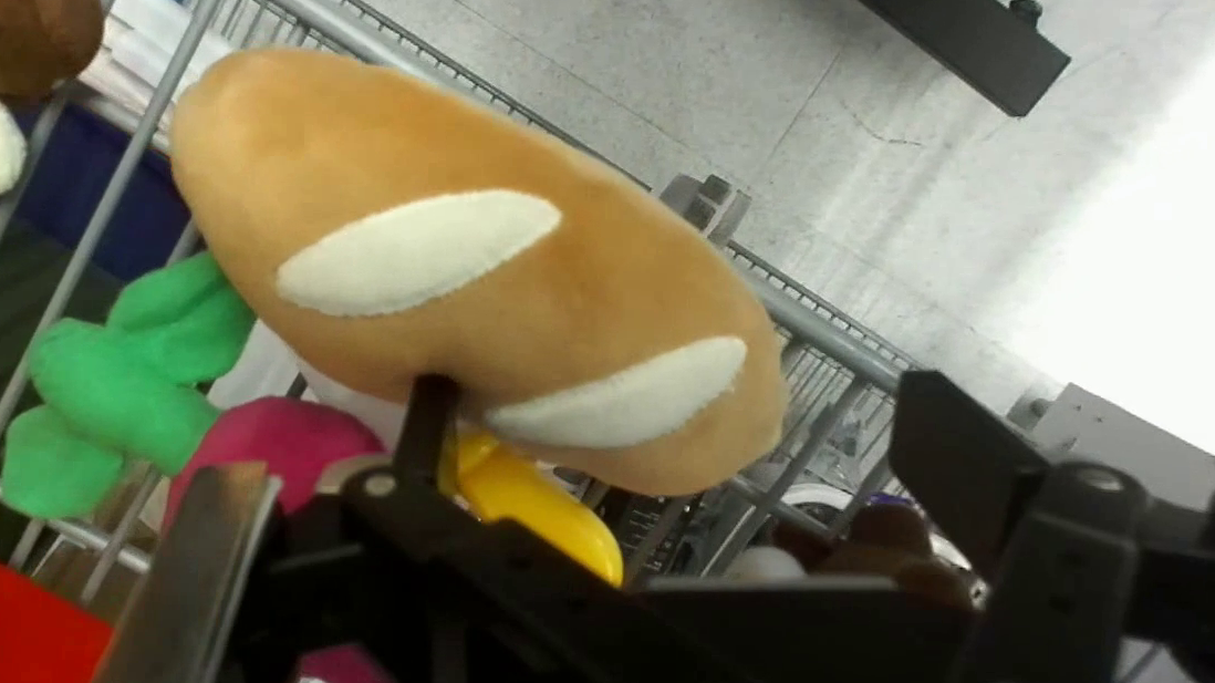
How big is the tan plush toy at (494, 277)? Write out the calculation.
Real size ≈ 13.0 cm
Edge pixels: (173, 153), (785, 389)
Size in pixels = √((785 − 173)² + (389 − 153)²) = 656 px
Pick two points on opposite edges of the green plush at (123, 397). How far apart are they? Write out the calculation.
Real size ≈ 3.9 cm
Edge pixels: (83, 322), (163, 472)
Size in pixels = √((163 − 83)² + (472 − 322)²) = 170 px
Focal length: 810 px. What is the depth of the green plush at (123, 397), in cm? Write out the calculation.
Depth = focal length × real size / size in pixels = 810 × 3.9 / 170 = 18.6 cm
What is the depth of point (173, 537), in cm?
10.2
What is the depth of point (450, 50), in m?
0.89
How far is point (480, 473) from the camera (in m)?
0.20
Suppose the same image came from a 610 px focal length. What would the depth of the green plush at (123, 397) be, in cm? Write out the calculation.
Depth = focal length × real size / size in pixels = 610 × 3.9 / 170 = 14.0 cm
